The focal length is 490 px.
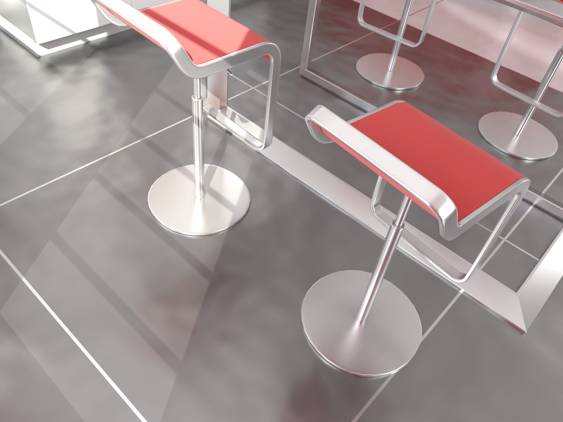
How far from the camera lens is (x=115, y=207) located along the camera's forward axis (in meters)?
1.96

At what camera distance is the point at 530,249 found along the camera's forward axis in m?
2.03

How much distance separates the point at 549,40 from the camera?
11.6 ft

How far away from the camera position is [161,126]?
236 centimetres

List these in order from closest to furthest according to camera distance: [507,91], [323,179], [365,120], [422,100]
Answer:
[365,120]
[323,179]
[507,91]
[422,100]

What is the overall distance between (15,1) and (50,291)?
174cm

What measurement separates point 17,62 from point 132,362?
6.43ft

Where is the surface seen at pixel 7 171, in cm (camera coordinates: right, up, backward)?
(-114, 16, -204)

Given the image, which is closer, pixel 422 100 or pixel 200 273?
pixel 200 273

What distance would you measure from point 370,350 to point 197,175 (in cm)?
92

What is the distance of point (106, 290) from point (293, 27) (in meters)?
2.30

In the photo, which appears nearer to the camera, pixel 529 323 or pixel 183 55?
pixel 183 55

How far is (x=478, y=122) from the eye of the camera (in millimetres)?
2652

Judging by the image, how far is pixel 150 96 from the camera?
253 cm

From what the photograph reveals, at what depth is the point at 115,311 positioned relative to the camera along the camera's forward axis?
5.33ft

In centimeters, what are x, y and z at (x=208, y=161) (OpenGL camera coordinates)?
(-33, 23, -222)

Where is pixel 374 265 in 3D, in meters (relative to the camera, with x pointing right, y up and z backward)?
(0.36, -0.21, -1.88)

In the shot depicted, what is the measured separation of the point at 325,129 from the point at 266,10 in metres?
2.70

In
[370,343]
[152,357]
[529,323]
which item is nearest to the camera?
[152,357]

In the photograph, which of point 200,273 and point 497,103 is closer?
point 200,273

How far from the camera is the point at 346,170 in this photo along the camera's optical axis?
2271 mm

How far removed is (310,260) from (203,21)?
926 mm

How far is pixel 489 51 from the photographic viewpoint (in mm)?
3317
